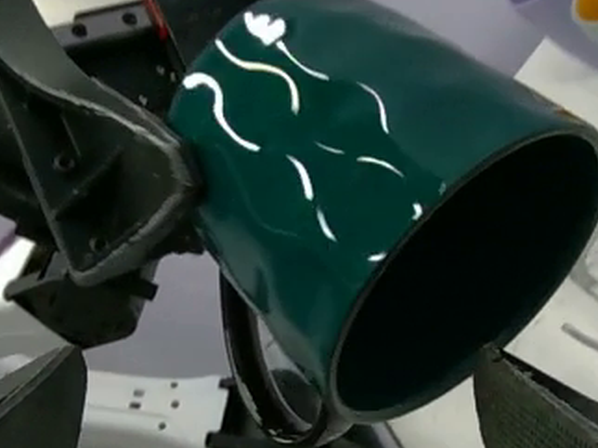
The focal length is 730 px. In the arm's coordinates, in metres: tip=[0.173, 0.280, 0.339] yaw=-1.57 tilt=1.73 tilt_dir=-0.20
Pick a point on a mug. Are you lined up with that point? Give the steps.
Mug: pixel (379, 205)
Spot straight below the gripper: (309, 371)
Error right in the image ≈ 0.034 m
Error up in the image ≈ 0.010 m
Image right, in the arm's axes = (cos(yaw), sin(yaw)) = (cos(-1.57), sin(-1.57)) = (0.001, -1.000)
Image up, in the arm's axes = (-sin(yaw), cos(yaw)) = (1.000, 0.001)
Move = error right × image right + error up × image up = 0.034 × (0.001, -1.000) + 0.010 × (1.000, 0.001) = (0.010, -0.034) m
Goal = tip + move = (0.173, 0.280) + (0.010, -0.034) = (0.183, 0.246) m
Length of the move = √(0.010² + (-0.034)²) = 0.035 m
Lined up (within 0.02 m)? 0.035 ≥ 0.02, so no
